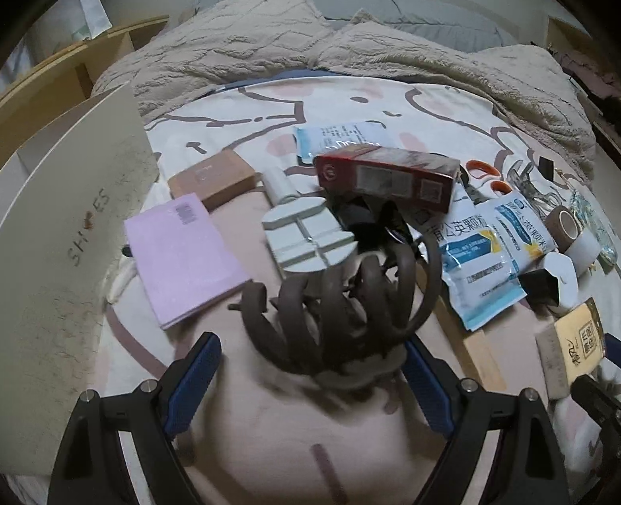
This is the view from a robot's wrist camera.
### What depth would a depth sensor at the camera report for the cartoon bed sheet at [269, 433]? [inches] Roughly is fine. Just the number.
4

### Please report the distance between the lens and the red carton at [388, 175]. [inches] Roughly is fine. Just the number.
5

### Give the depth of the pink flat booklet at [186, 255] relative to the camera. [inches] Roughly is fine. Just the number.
6

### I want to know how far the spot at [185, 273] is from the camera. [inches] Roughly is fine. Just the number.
5

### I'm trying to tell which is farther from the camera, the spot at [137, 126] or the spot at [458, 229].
spot at [137, 126]

